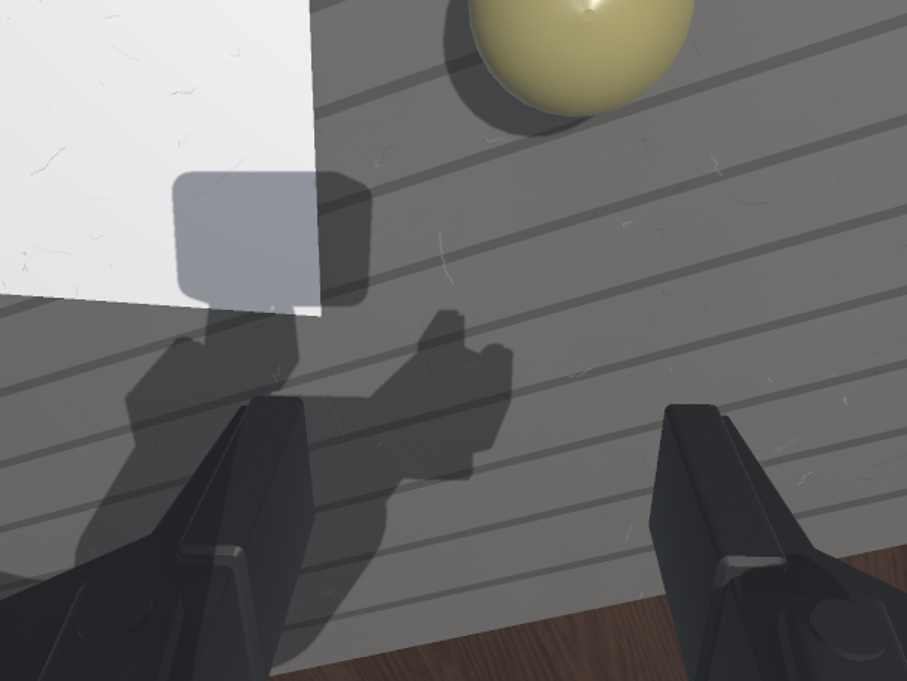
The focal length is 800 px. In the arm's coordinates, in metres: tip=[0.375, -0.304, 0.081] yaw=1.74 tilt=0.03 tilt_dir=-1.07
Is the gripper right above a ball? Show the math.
Ball: pixel (579, 29)
Going straight down, the gripper lands at: (502, 146)
Gap right in the image: about 0.014 m
Gap up in the image: about 0.032 m
Image right, in the arm's axes = (cos(yaw), sin(yaw)) = (cos(1.74), sin(1.74)) = (-0.168, 0.986)
Image up, in the arm's axes = (-sin(yaw), cos(yaw)) = (-0.986, -0.168)
Move = gap right * image right + gap up * image up = 0.014 * (-0.168, 0.986) + 0.032 * (-0.986, -0.168) = (-0.034, 0.008) m
Target = tip + move = (0.375, -0.304) + (-0.034, 0.008) = (0.341, -0.296) m
Distance to move = sqrt((-0.034)^2 + 0.008^2) = 0.035 m
Lined up (within 0.02 m)? 0.035 >= 0.02, so no
